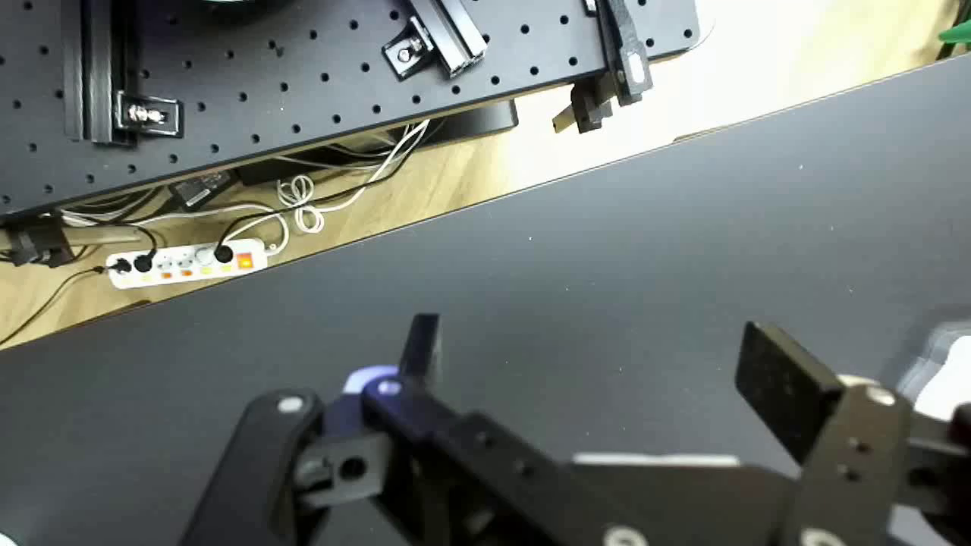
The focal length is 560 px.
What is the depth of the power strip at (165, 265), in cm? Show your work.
Real size ≈ 34.0 cm
Edges: (108, 272), (268, 254)
Size in the image = √((268 - 108)² + (272 - 254)²) = 161 px
Distance = focal length · real size / size in the image = 560 · 34.0 / 161 = 118.3 cm
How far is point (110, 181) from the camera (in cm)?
40.9
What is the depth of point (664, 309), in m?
0.53
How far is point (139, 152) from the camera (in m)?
0.41
